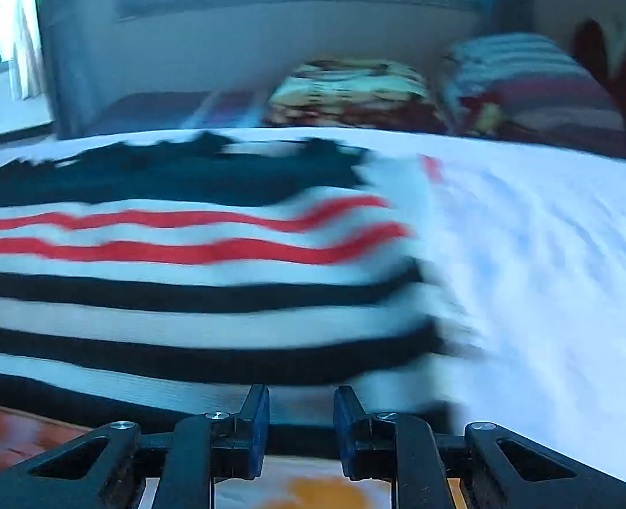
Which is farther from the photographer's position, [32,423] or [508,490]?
[32,423]

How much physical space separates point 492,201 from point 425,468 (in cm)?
29.4

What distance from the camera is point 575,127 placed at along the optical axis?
1.05 meters

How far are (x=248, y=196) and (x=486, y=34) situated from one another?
1692mm

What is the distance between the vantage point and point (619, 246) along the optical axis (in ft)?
0.91

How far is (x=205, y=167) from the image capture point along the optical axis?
344 millimetres

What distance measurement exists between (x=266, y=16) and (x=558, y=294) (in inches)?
67.03

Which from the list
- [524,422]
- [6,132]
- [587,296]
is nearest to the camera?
[524,422]

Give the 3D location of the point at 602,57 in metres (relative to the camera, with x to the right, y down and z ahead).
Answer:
(1.108, -0.787, 1.266)

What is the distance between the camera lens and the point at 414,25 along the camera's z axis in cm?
156.3

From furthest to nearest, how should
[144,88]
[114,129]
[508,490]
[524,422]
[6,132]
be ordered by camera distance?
[6,132] > [144,88] > [114,129] > [524,422] > [508,490]

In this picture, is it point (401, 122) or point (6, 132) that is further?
point (6, 132)

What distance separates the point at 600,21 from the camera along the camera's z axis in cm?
124.5

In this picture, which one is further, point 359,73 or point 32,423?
point 359,73

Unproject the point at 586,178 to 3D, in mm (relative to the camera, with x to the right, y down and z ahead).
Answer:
(284, -86, 380)

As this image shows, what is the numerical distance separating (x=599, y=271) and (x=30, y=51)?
12.611 feet

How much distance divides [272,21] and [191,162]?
1508mm

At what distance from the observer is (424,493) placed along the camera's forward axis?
2.44 inches

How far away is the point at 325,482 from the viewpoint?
0.14 meters

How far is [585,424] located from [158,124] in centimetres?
147.7

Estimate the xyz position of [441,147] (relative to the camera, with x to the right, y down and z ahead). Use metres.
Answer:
(0.129, -0.110, 0.416)

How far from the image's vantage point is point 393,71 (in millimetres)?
1319

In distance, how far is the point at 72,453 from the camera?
0.07 m
